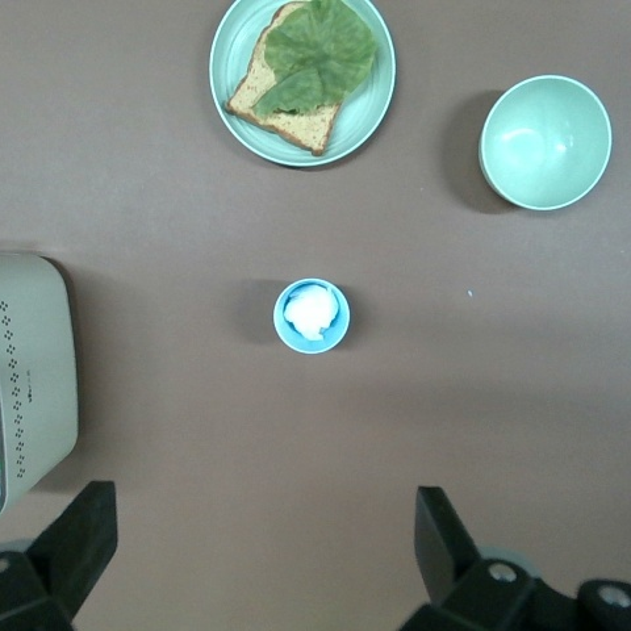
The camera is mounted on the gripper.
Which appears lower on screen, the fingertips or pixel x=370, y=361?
the fingertips
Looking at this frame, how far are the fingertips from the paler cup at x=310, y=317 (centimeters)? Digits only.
40.6
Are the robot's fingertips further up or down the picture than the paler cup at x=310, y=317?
down
